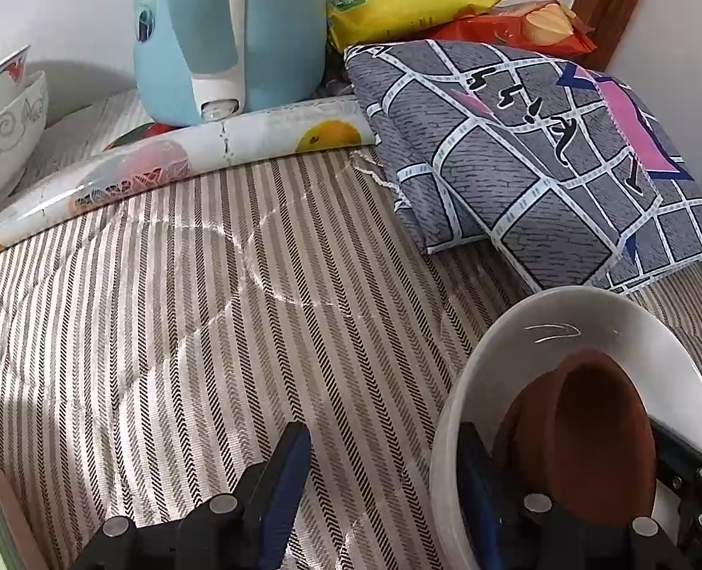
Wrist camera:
Prompt: Compute the depth of point (x=308, y=512) in camera coordinates.
Response: 120 mm.

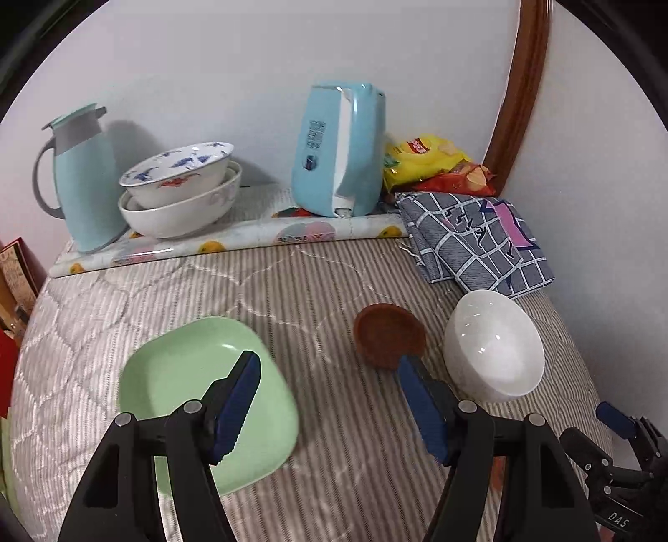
Prompt: Compute the depth of point (x=449, y=191) in camera coordinates.
Response: 395 mm.

